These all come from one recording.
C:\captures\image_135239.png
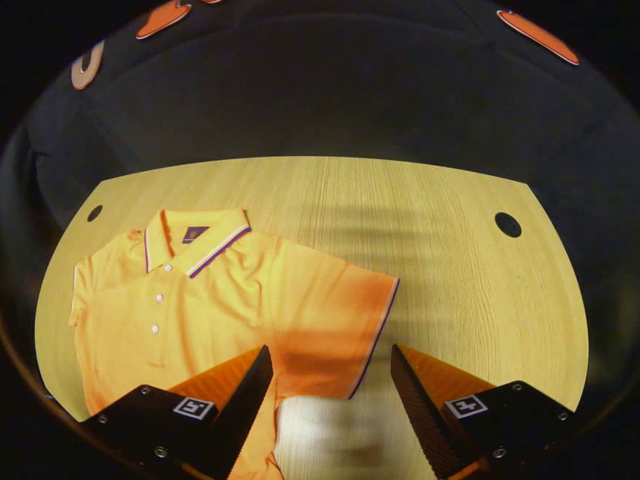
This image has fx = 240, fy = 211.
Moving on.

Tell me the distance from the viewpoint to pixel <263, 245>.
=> Around 0.272 meters
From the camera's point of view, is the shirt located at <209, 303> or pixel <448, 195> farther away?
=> Pixel <448, 195>
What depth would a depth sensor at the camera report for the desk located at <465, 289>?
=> Around 0.221 meters
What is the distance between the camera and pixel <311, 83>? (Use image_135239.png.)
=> Around 0.271 meters
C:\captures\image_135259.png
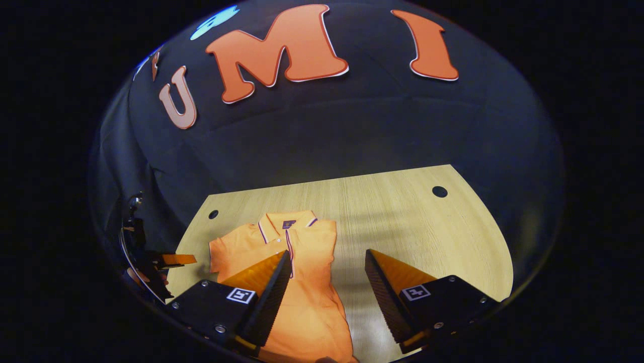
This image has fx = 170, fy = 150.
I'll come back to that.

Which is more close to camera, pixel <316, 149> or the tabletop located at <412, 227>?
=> The tabletop located at <412, 227>
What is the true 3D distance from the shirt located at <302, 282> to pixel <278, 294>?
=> Around 0.244 meters
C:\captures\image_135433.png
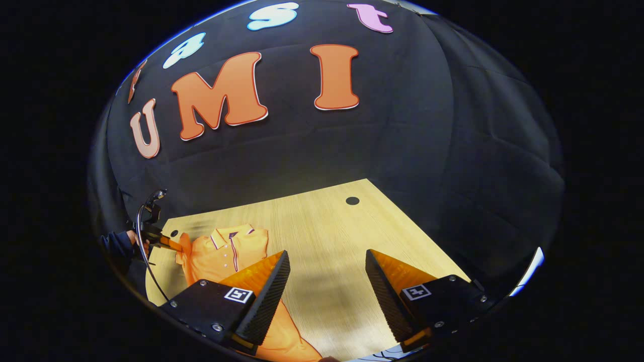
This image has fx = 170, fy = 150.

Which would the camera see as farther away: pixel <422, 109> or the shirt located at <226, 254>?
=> Pixel <422, 109>
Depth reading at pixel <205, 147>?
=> Around 0.488 meters
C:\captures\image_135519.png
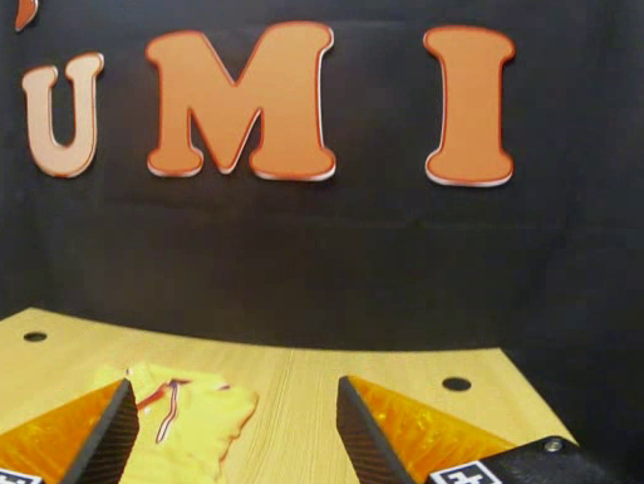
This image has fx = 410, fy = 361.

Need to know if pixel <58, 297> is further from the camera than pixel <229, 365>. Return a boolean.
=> True
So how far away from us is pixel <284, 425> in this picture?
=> Around 0.510 meters
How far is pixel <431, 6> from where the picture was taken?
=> Around 0.625 meters
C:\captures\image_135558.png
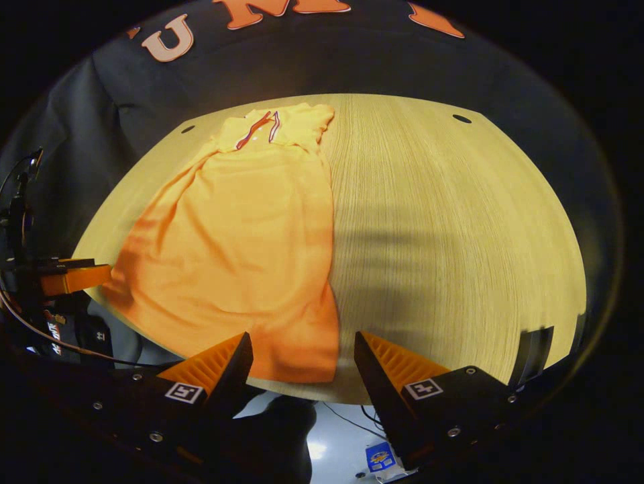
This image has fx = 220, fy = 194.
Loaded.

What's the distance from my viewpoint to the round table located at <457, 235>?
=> Around 0.211 meters
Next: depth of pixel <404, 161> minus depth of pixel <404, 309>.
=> Around 0.117 meters
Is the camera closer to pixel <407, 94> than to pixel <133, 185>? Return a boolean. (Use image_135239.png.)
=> True
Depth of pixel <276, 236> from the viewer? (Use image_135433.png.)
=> Around 0.483 meters
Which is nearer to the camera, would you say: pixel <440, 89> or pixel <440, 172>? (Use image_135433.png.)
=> Pixel <440, 89>
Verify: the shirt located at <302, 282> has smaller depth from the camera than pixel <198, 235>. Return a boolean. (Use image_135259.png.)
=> True
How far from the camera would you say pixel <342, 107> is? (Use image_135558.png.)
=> Around 0.436 meters
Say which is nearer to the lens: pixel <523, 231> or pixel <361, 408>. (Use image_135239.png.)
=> Pixel <361, 408>
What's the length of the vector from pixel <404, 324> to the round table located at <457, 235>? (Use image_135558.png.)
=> Around 0.129 meters
